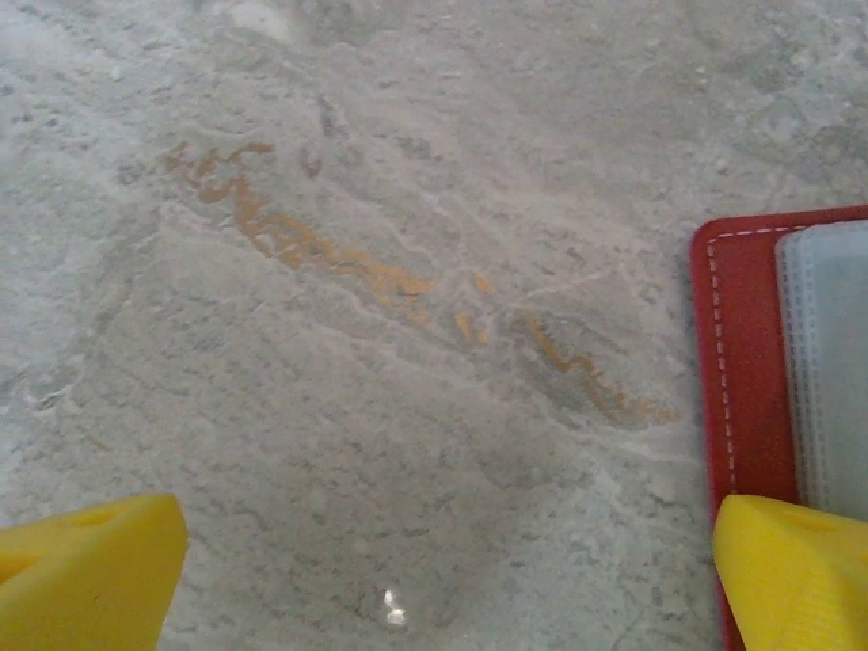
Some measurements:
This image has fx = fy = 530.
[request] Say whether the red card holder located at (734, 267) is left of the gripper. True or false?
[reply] false
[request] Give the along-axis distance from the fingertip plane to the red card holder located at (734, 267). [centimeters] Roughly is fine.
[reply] 2
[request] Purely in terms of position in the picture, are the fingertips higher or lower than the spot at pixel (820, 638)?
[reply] higher
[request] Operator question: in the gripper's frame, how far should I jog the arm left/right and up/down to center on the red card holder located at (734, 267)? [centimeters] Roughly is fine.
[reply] right: 5 / up: 4
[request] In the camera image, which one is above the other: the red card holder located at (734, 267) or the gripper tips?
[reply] the red card holder located at (734, 267)
